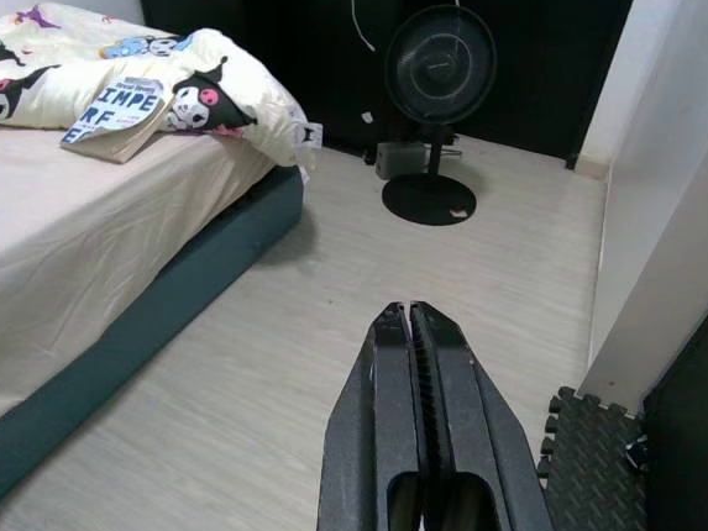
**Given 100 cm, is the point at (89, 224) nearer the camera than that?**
yes

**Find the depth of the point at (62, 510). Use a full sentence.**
The camera sees the point at (62, 510) at a depth of 88.0 cm.

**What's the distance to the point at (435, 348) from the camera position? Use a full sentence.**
The distance from the camera to the point at (435, 348) is 8.7 cm.

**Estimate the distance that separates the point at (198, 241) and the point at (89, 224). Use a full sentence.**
The segment joining the point at (198, 241) and the point at (89, 224) has a length of 30.2 cm.

